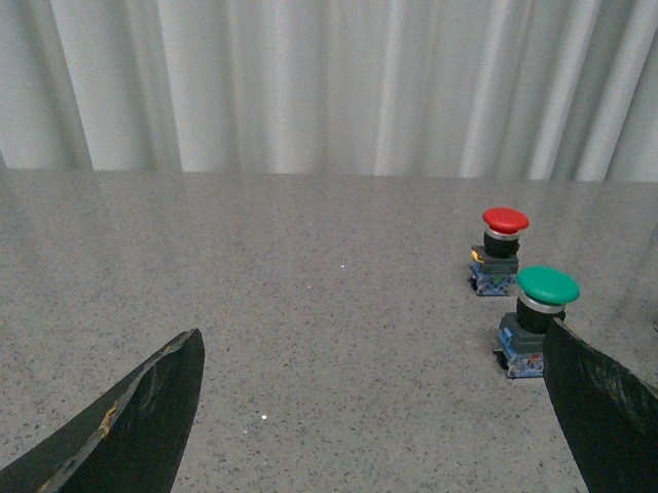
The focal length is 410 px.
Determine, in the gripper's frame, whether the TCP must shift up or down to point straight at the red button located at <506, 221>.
Down

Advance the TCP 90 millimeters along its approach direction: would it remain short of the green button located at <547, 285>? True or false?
True

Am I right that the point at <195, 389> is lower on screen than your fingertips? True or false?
True

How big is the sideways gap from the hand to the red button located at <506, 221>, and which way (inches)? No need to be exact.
Right 6 inches

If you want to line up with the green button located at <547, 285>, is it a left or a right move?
Right

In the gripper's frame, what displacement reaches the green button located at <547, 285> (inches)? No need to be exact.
Right 5 inches / down 3 inches / forward 6 inches

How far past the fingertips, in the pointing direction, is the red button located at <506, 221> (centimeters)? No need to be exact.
24 centimeters

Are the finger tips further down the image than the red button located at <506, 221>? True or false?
True

